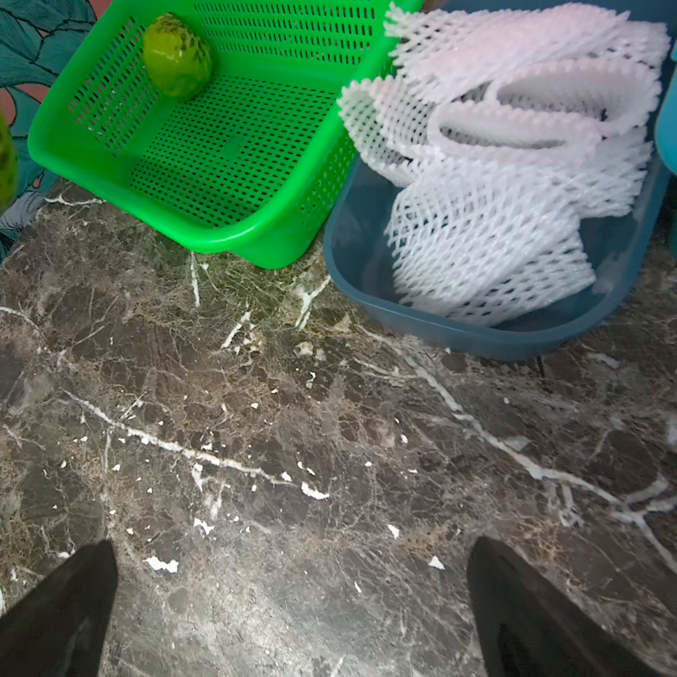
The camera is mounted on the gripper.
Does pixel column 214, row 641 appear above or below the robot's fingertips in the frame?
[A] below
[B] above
[A]
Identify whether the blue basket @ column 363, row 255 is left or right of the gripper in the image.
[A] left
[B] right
[B]
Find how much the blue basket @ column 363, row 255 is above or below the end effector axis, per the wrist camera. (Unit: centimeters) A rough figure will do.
up 2 centimetres
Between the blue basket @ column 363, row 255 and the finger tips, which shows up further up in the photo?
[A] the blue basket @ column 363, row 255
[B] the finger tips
[A]
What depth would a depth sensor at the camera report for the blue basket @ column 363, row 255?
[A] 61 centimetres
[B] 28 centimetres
[B]
